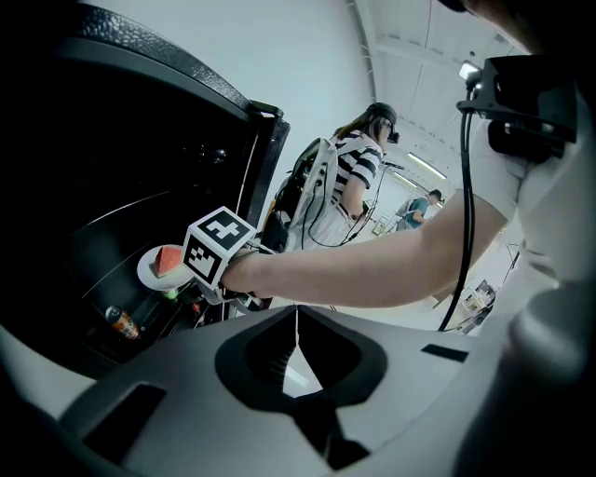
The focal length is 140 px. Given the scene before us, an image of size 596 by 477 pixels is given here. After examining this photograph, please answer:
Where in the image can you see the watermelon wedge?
(169,259)

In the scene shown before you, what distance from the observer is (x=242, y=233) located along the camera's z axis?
0.532 ft

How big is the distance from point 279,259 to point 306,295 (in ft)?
0.181

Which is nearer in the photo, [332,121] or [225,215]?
[225,215]

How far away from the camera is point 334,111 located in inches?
49.85

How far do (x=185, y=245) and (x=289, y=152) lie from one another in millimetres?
1329

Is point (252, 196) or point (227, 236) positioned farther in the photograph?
point (252, 196)

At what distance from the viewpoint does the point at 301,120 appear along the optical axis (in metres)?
1.035

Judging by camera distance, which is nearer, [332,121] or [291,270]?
[291,270]

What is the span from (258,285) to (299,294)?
0.172ft

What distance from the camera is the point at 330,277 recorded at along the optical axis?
0.151 meters

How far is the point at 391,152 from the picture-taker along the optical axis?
3370 millimetres

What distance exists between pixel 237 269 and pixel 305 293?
3.47 inches

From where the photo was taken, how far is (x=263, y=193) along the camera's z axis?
1.045ft

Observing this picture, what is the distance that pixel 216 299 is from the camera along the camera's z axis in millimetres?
167

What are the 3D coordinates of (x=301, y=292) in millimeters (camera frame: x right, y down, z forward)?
(3, 65, 162)

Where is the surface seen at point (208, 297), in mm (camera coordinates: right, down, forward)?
(-127, 85, 170)

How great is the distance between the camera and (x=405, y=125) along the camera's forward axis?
6.539 ft
